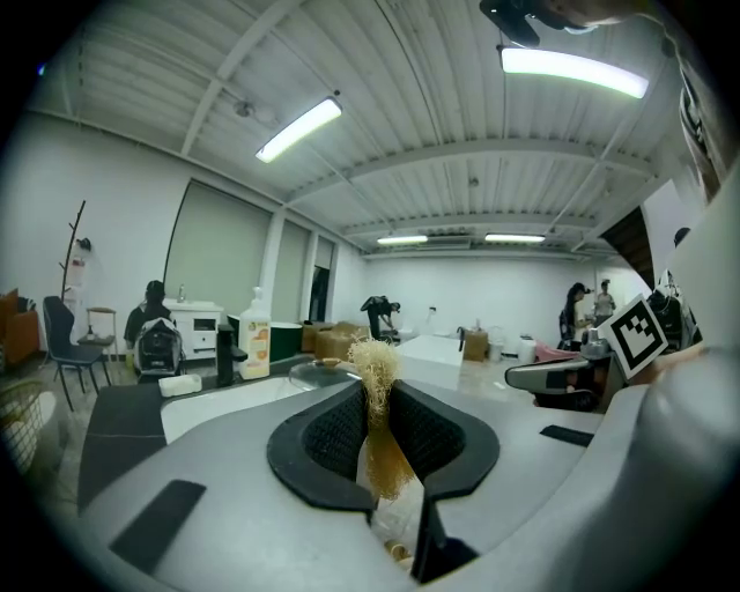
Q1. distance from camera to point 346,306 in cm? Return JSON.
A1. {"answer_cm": 490}

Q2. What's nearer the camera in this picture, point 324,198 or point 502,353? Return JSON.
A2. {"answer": "point 324,198"}

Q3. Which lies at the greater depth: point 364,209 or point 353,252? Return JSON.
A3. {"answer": "point 353,252"}

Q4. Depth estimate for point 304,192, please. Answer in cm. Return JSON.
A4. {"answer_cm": 266}

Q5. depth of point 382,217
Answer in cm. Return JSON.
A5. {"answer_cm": 337}

